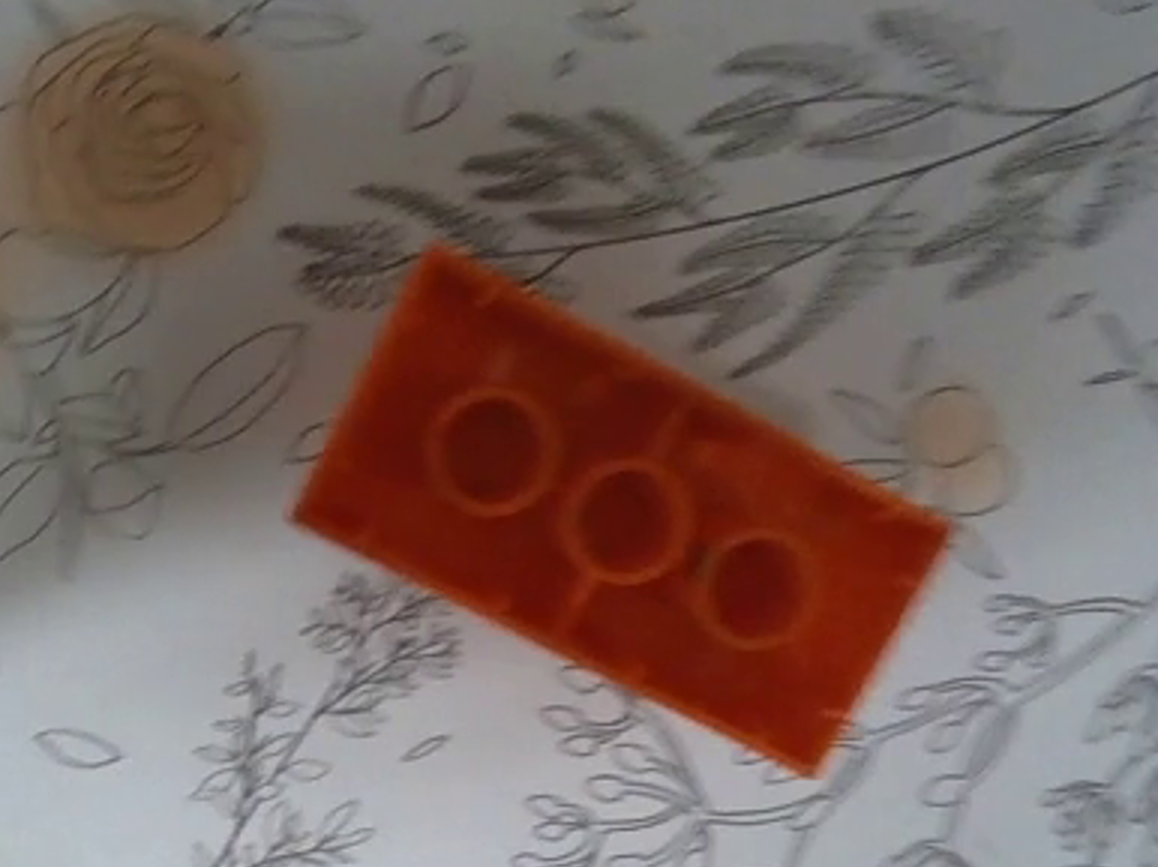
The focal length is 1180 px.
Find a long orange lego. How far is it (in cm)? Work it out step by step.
Position in the image: (517, 463)
Edge pixels: (361, 378), (882, 651)
Apparent size = sqrt((882 - 361)**2 + (651 - 378)**2) = 588 px
Physical size ~ 6.3 cm
Distance from the camera = focal length * physical size / apparent size = 1180 * 6.3 / 588 = 12.6 cm
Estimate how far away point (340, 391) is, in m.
0.139
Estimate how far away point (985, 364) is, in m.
0.145
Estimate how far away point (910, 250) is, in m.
0.142
